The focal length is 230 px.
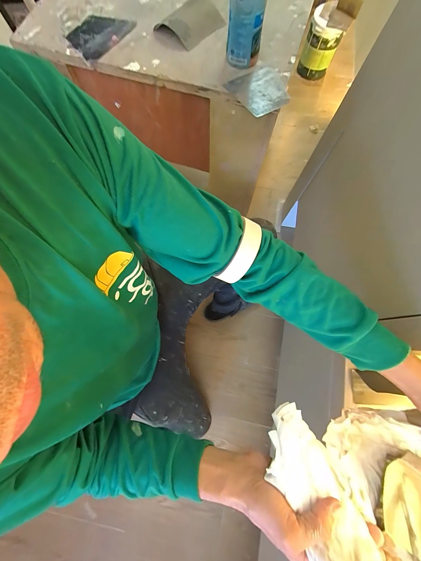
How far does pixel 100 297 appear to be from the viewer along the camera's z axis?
24.2 centimetres

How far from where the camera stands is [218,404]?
2.734 ft

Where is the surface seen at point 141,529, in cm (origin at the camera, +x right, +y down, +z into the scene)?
(-23.3, 83.2, 74.1)

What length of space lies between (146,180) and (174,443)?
34.0 centimetres

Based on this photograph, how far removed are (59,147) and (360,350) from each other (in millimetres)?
346

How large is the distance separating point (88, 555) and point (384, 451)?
1017 mm

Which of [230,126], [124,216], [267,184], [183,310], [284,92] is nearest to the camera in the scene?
[124,216]

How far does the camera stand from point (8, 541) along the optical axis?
0.722m

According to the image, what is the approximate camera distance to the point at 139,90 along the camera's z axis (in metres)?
0.503

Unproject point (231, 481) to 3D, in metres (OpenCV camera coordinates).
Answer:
(0.024, 0.233, 0.262)

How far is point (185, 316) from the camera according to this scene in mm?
597

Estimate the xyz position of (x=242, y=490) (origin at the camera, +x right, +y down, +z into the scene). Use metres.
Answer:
(0.035, 0.234, 0.251)

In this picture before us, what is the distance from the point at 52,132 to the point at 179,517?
1.079 m

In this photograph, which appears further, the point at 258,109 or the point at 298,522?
the point at 258,109

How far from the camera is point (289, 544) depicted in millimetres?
212

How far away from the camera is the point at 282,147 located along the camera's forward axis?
1.147m

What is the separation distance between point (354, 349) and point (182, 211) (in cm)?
24.8

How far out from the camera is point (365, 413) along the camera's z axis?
0.971ft

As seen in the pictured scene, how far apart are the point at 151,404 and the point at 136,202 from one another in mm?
558

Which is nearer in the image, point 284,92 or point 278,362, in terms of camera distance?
point 284,92

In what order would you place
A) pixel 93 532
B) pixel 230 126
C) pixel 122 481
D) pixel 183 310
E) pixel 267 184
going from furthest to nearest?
pixel 267 184 > pixel 93 532 > pixel 183 310 > pixel 230 126 > pixel 122 481

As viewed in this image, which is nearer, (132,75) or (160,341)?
(132,75)

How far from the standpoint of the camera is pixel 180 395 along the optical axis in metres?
0.637
